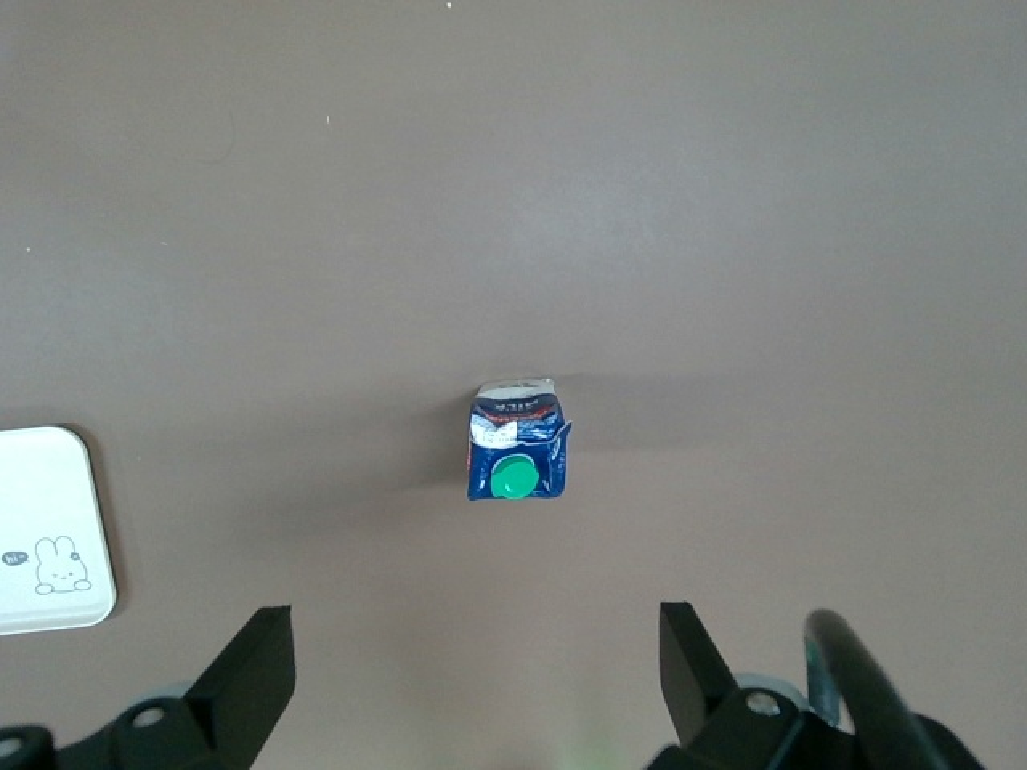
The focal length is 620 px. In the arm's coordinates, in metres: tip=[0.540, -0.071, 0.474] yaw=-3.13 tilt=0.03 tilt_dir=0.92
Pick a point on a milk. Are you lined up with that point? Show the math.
Milk: pixel (515, 446)
Where the gripper would land: (506, 409)
Gap right in the picture: about 0.007 m
Gap up in the picture: about -0.021 m
Picture right, in the arm's axes = (cos(yaw), sin(yaw)) = (cos(-3.13), sin(-3.13)) = (-1.000, -0.012)
Picture up, in the arm's axes = (-sin(yaw), cos(yaw)) = (0.012, -1.000)
Move = gap right * picture right + gap up * picture up = 0.007 * (-1.000, -0.012) + (-0.021) * (0.012, -1.000) = (-0.007, 0.021) m
Target = tip + move = (0.540, -0.071) + (-0.007, 0.021) = (0.533, -0.050) m
Distance to move = sqrt((-0.007)^2 + 0.021^2) = 0.022 m
Lined up (within 0.02 m)? 0.022 >= 0.02, so no
